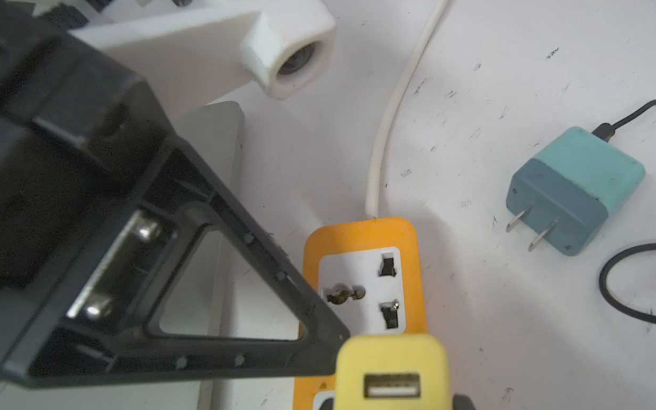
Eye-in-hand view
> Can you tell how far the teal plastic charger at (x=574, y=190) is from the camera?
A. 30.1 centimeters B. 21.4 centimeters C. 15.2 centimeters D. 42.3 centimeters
C.
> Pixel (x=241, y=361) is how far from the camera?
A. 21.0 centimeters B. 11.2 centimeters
B.
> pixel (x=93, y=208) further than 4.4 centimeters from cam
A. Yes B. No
A.
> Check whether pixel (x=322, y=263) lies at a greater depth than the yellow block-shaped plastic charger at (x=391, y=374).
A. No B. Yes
B.
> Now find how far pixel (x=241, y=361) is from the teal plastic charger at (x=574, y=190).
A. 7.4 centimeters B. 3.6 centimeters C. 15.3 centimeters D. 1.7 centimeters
C.
